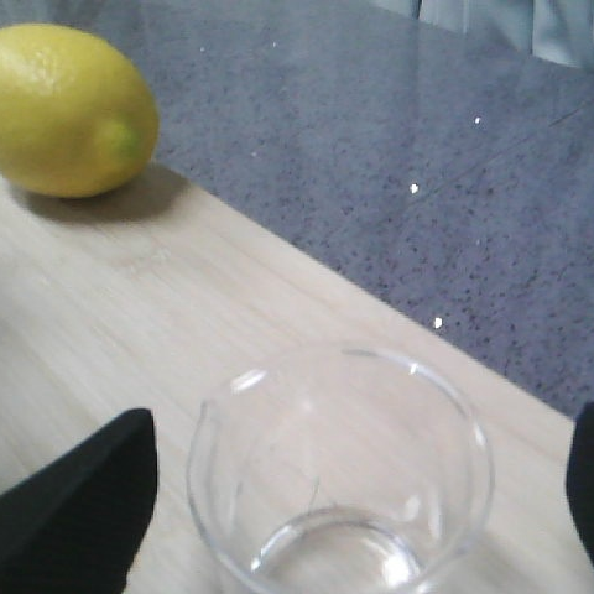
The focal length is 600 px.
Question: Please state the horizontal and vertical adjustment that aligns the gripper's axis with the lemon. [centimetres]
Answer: 10.9cm left, 5.2cm up

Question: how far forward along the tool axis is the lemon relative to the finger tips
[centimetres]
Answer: roughly 12.9cm

